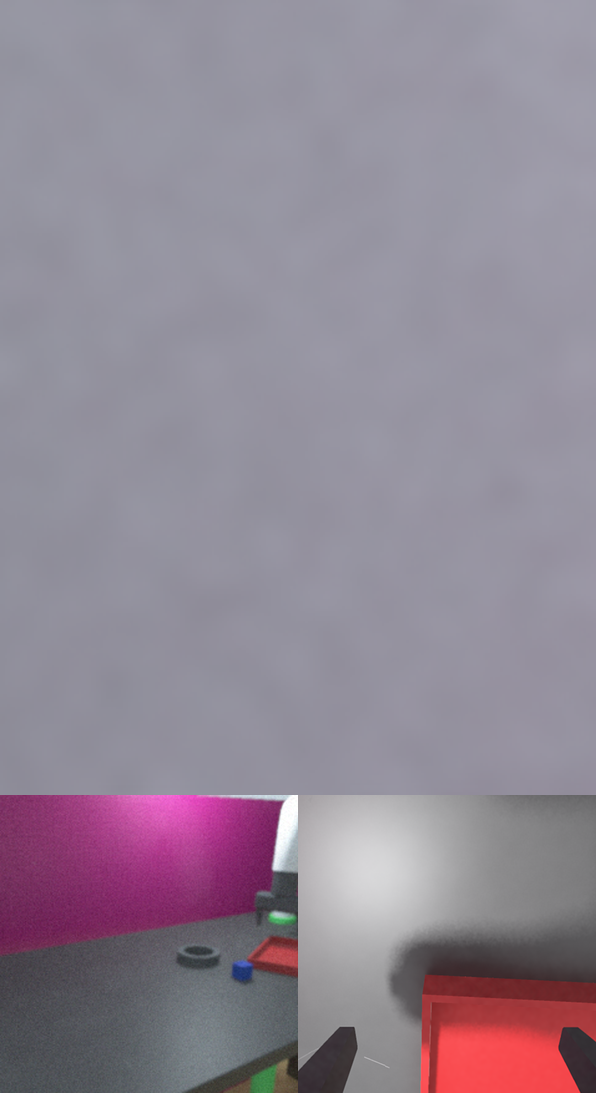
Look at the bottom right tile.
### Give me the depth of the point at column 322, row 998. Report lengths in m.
Estimated at 0.174 m.

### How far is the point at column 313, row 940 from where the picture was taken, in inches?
6.1 in or so.

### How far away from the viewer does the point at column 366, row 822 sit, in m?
I'd estimate 0.130 m.

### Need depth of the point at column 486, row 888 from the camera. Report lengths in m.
Estimated at 0.144 m.

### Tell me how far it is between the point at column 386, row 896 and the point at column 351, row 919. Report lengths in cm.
approx 2.7 cm

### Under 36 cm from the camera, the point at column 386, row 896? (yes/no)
Yes.

